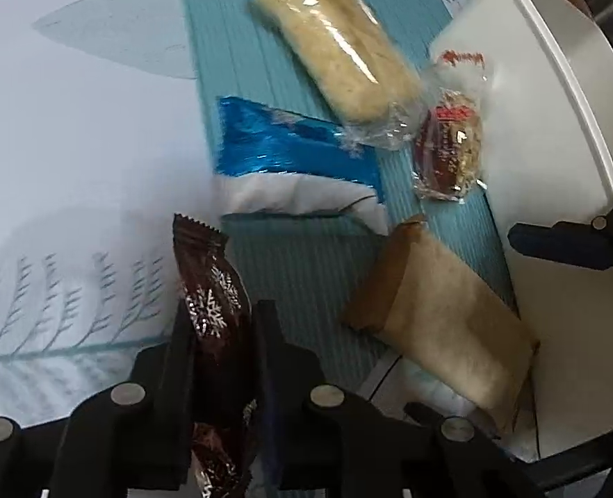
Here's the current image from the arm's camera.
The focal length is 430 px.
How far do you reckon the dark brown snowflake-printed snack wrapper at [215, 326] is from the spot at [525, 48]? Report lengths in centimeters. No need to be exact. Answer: 21cm.
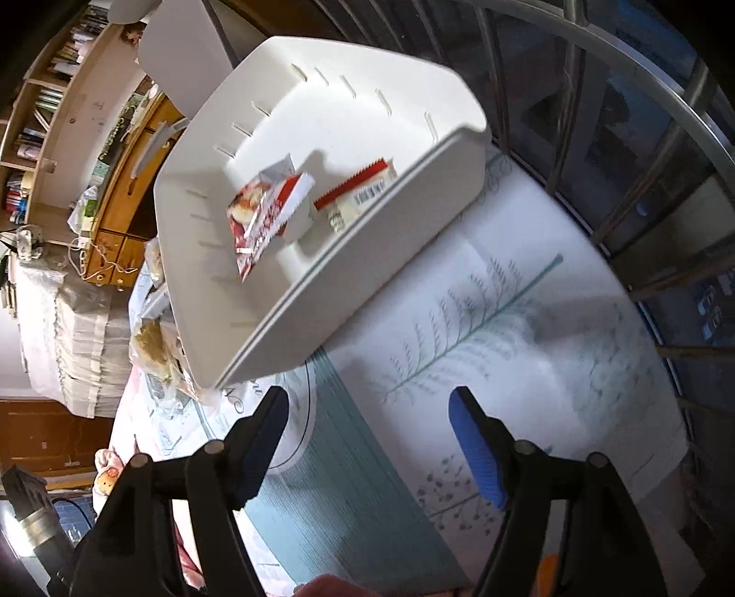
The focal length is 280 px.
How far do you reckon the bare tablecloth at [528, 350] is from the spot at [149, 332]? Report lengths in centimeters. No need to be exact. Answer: 40cm.
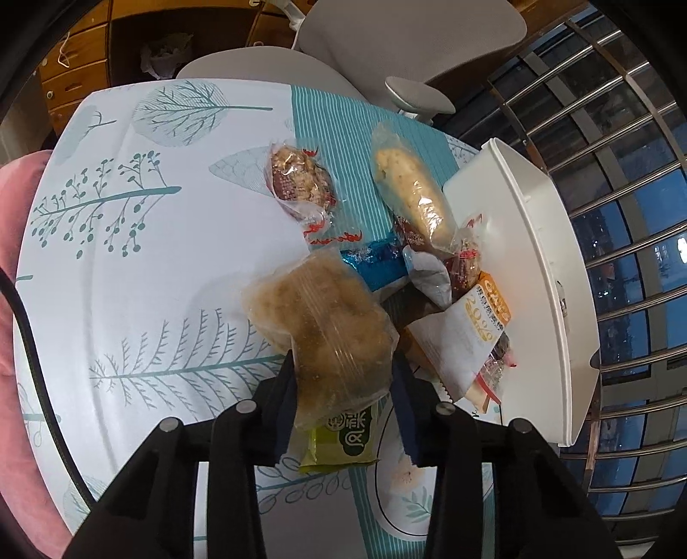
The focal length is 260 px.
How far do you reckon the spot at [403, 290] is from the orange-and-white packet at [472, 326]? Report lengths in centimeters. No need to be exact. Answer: 6cm.
